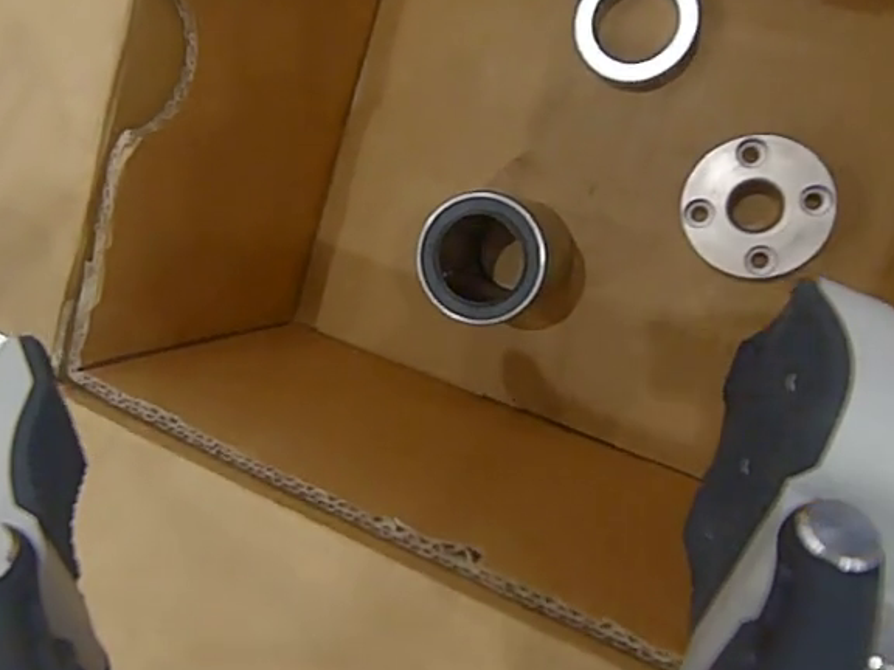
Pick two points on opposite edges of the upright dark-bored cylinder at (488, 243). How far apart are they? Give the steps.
True size ≈ 5.1 cm
Edges: (455, 320), (509, 197)
Apparent size = √((509 − 455)² + (320 − 197)²) = 134 px
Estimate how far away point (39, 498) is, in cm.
9.4
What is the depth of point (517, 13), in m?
0.338
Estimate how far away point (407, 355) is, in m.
0.374
